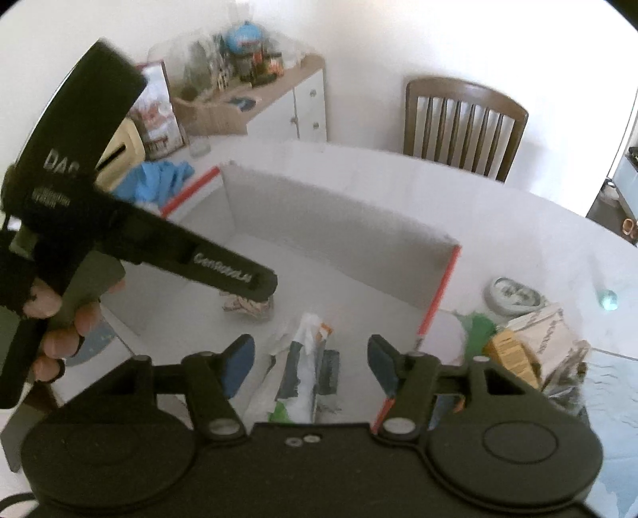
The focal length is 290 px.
I'd like the distance from the camera to pixel (323,53).
A: 80 centimetres
B: 120 centimetres
A: 80 centimetres
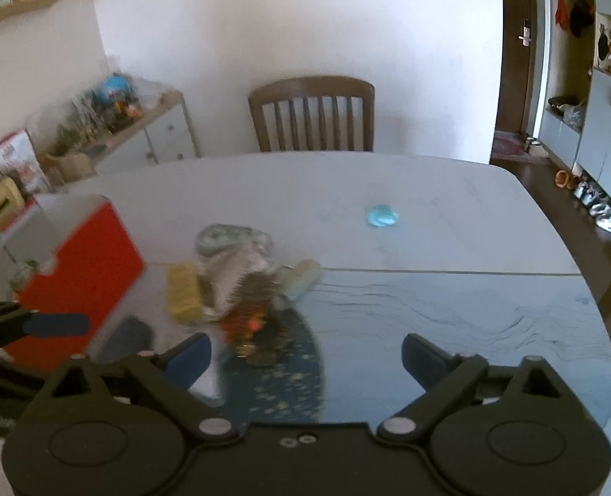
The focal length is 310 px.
I'd like the distance from the camera to pixel (74,236).
A: 105 centimetres
B: 38 centimetres
C: 63 centimetres
D: 23 centimetres
D: 23 centimetres
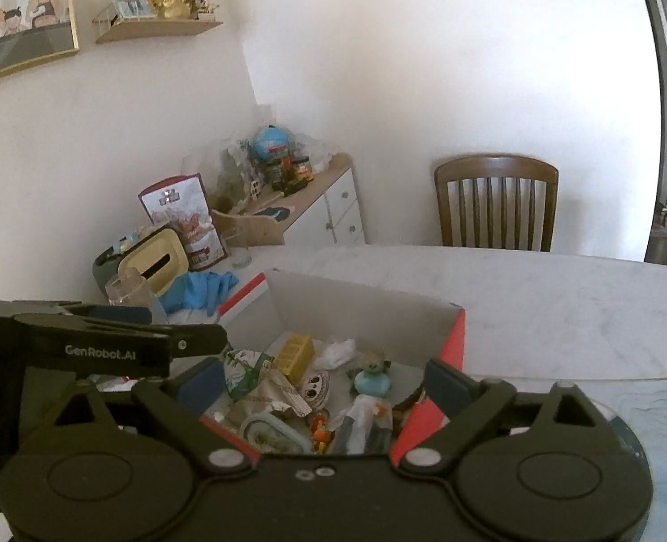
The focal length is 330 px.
I'd like the distance from the camera to pixel (603,209).
A: 40 centimetres
B: 87 centimetres
C: 186 centimetres
B: 87 centimetres
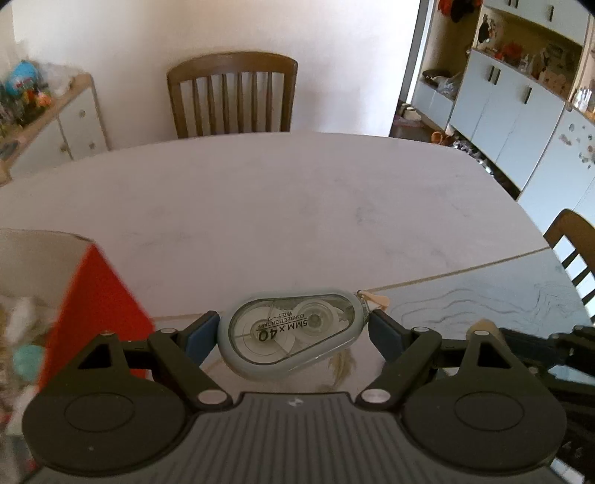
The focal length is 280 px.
I'd like the distance from the camera to pixel (164,80).
A: 74 centimetres
B: 321 centimetres
C: 155 centimetres
D: 36 centimetres
A: 74 centimetres
